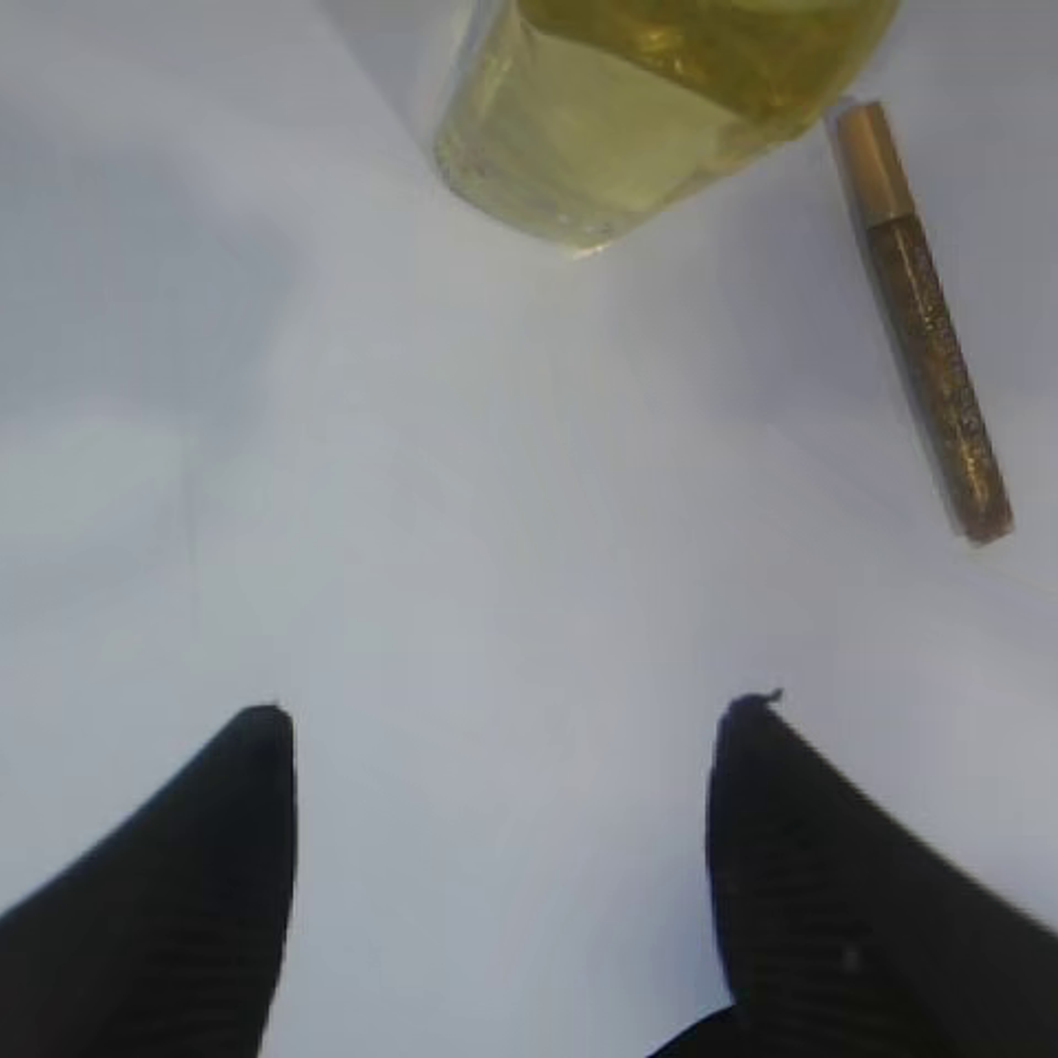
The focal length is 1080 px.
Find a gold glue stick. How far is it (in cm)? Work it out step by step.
Pixel: (904, 263)
Endpoints: (853, 108), (991, 541)
Span in the image = √((991 - 853)² + (541 - 108)²) = 454 px
Real span ≈ 12.9 cm
Depth = focal length · real span / span in the image = 1080 · 12.9 / 454 = 30.7 cm
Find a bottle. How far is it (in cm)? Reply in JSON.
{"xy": [596, 111], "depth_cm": 19.0}
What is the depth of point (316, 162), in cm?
28.1
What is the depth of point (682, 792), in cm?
31.1
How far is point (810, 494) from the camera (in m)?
0.314
